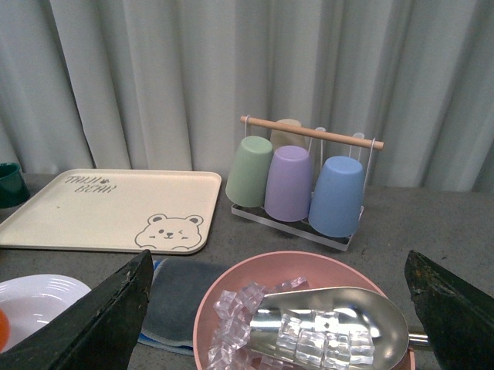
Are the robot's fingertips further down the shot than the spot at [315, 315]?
No.
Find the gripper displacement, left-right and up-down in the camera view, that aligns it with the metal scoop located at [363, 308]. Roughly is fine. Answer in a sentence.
Relative to where the gripper currently aims, the metal scoop located at [363, 308] lies 105 mm to the right and 181 mm down.
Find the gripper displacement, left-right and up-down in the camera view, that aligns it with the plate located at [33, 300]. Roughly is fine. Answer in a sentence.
Relative to where the gripper currently aims, the plate located at [33, 300] lies 294 mm to the left and 262 mm down.
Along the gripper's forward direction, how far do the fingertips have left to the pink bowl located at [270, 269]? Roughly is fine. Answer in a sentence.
Along the gripper's pointing direction, the pink bowl located at [270, 269] lies ahead of the fingertips by 198 mm.
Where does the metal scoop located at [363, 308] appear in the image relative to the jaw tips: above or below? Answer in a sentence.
The metal scoop located at [363, 308] appears below the jaw tips in the image.
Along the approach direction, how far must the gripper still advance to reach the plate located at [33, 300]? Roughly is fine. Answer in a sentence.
Moving straight along its axis, the tool tip reaches the level of the plate located at [33, 300] after 200 mm.
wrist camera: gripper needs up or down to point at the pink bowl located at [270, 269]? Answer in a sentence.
The gripper, to aim squarely at the pink bowl located at [270, 269], must move in the image down.
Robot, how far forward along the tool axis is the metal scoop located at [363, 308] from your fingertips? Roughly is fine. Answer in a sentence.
In the pointing direction, the distance still to close between the jaws and the metal scoop located at [363, 308] is 124 mm.
